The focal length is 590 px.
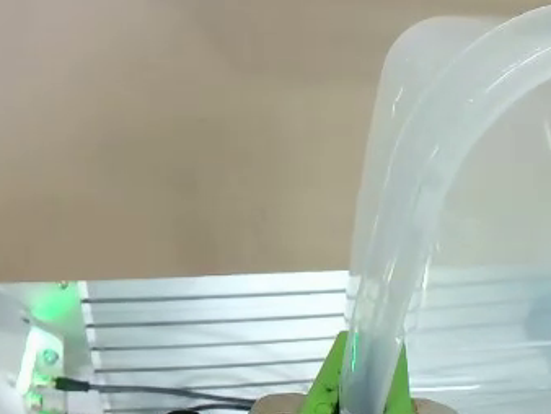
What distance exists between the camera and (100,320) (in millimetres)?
569

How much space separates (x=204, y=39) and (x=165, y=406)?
440 millimetres

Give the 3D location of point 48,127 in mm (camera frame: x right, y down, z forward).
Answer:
(-140, -49, 343)

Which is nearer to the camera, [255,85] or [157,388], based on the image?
[255,85]

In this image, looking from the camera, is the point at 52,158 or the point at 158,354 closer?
the point at 52,158

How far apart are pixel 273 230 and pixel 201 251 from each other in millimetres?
50

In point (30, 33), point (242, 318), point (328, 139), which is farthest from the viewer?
point (242, 318)

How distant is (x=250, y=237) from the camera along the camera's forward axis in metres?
0.393

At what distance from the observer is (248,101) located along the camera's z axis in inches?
13.86

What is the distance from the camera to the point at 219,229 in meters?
0.387

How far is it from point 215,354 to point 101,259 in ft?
0.841

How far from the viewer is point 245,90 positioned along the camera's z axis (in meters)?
0.349

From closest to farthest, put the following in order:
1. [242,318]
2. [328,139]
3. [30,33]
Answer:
[30,33] < [328,139] < [242,318]

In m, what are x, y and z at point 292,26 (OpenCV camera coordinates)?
(0.009, -0.105, 0.335)

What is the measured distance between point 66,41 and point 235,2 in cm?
10.1

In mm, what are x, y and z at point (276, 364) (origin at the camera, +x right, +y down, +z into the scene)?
(-1, 169, 623)

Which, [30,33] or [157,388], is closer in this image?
[30,33]

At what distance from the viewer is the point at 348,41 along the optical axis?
0.343 m

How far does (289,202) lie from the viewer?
0.385 metres

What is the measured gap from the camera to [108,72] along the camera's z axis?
0.334 m

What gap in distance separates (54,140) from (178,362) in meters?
0.330

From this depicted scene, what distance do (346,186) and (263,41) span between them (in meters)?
0.110

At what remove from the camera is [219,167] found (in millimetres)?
368
